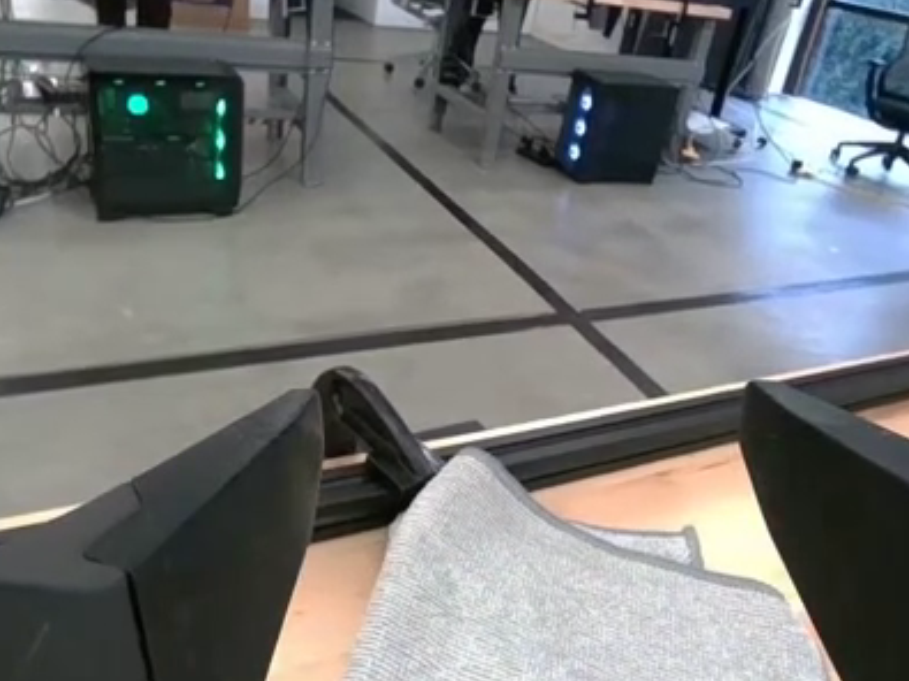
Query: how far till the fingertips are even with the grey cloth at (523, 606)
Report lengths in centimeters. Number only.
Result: 11.0
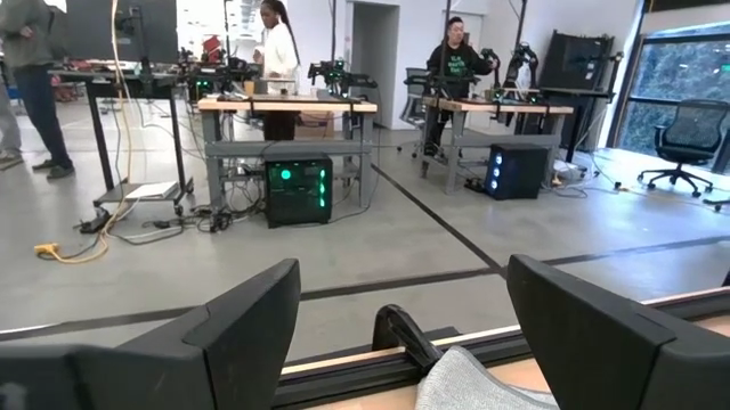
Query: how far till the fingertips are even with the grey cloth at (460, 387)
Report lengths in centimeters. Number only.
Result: 12.1
